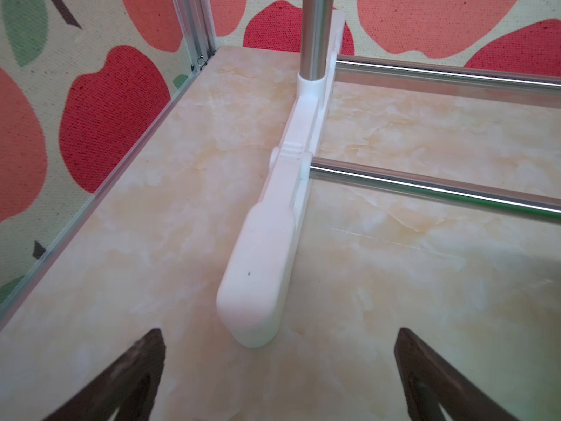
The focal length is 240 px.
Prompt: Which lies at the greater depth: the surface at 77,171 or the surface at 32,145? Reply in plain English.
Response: The surface at 77,171 is the more distant one.

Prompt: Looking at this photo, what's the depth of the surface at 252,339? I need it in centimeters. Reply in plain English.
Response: I'd say 13.2 cm.

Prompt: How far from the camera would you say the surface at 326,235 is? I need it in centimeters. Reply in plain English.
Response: Its depth is about 18.7 cm.

